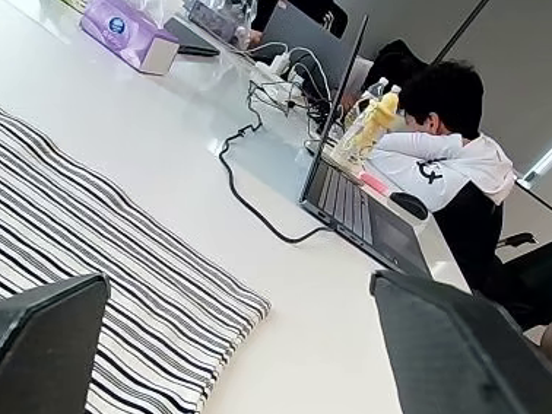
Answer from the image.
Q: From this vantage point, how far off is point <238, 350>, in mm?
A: 296 mm
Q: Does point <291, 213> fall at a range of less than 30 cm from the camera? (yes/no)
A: no
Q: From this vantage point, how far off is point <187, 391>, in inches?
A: 9.3 in
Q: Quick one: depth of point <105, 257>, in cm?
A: 28.7 cm
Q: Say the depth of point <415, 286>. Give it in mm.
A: 84 mm
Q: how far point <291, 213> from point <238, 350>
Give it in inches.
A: 11.7 in
